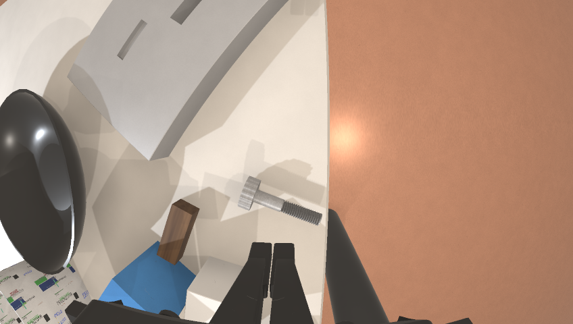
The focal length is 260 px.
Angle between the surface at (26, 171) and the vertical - 55°
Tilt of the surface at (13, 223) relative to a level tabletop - 65°
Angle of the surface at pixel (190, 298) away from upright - 90°
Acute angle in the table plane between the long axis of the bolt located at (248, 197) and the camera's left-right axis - 21°
